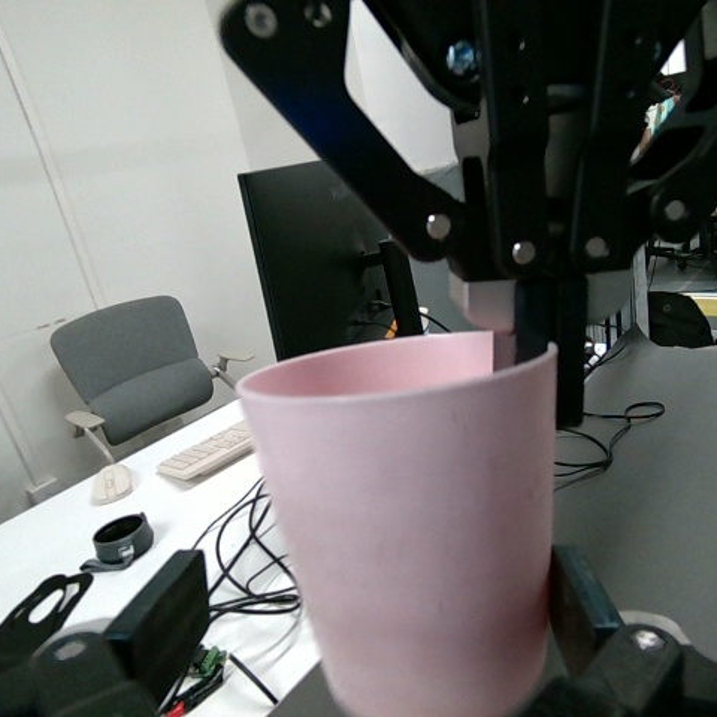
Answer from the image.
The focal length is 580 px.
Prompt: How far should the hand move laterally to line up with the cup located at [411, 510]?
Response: 0.4 in right.

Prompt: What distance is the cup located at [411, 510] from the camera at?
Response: ~4.4 in.

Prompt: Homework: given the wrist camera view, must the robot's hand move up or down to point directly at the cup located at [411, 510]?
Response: Up.

